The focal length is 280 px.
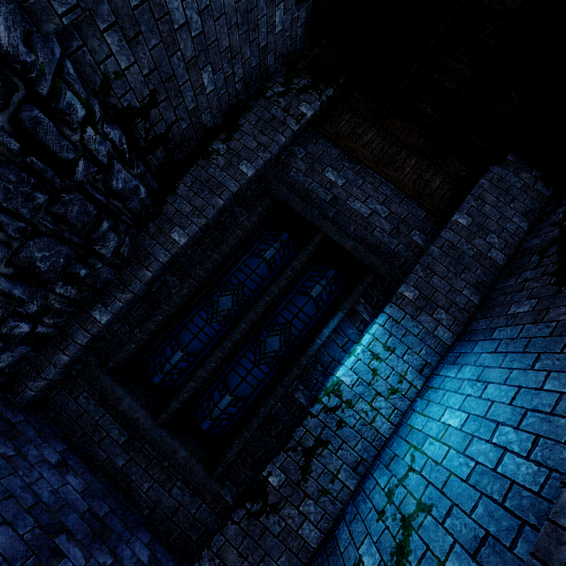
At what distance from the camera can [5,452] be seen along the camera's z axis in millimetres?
2943

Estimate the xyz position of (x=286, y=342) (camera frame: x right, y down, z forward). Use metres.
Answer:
(0.05, 0.94, 4.44)

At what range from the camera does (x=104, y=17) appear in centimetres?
259

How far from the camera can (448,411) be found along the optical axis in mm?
3137

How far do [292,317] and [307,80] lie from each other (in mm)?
4073

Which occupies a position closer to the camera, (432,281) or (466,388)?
(466,388)

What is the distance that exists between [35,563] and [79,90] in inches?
162

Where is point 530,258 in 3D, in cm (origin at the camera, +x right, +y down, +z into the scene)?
(340, -33, 389)

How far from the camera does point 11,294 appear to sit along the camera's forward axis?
300 centimetres

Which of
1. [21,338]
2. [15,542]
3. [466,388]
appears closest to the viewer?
[15,542]

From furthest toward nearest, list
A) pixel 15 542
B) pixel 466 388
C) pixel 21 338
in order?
pixel 21 338 → pixel 466 388 → pixel 15 542

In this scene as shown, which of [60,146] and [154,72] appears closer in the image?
[60,146]

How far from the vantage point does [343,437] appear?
3.55m

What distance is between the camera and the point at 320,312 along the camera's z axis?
15.0 ft

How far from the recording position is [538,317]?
2975 millimetres

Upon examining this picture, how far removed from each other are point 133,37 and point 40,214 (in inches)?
79.7

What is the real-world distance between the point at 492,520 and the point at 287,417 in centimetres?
235

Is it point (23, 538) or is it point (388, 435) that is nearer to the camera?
point (23, 538)

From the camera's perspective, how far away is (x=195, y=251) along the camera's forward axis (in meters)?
4.38

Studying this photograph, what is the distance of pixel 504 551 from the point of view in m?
1.78

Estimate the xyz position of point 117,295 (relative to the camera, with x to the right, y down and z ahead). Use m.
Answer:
(-2.28, 0.18, 3.89)

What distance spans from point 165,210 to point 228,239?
3.30 feet

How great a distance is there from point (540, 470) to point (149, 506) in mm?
4100
